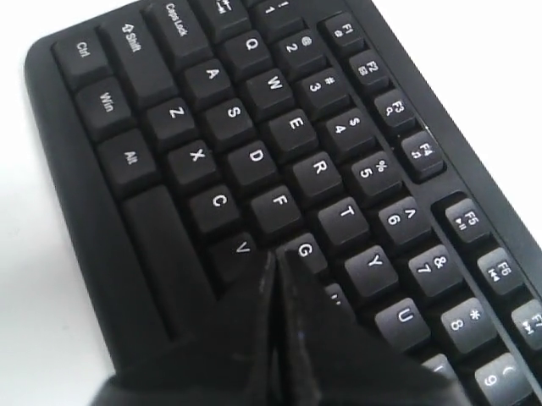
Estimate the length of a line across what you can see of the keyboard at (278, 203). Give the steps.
Real size: about 16.0 cm
Edge pixels: (61, 203), (508, 203)
Size in the image = 508 - 61 = 447 px
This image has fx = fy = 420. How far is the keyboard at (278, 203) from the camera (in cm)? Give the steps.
Depth = focal length * real size / size in the image = 420 * 16.0 / 447 = 15.0 cm
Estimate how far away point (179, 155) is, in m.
0.15
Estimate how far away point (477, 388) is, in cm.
12.9
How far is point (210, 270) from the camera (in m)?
0.14
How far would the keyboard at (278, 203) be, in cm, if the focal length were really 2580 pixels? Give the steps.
Depth = focal length * real size / size in the image = 2580 * 16.0 / 447 = 92.3 cm
